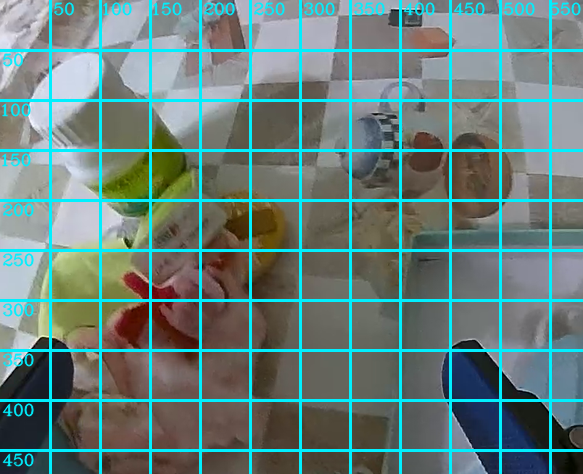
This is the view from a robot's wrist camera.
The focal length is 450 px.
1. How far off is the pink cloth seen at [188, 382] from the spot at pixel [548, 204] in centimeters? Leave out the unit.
20.3
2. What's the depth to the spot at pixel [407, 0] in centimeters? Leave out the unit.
29.5
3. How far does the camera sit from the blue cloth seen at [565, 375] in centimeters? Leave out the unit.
13.7
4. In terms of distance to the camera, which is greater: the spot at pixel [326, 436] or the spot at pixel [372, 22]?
spot at pixel [372, 22]
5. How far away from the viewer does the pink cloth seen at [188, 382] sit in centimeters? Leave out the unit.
18.5
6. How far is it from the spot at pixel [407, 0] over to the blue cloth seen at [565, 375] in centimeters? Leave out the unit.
27.8
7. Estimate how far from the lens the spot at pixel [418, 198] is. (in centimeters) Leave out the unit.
23.5
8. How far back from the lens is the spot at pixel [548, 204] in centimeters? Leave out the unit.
21.3
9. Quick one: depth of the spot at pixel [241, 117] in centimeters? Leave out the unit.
28.7
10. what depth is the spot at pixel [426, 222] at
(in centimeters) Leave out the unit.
22.8
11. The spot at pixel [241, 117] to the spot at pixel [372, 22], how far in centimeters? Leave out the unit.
12.0
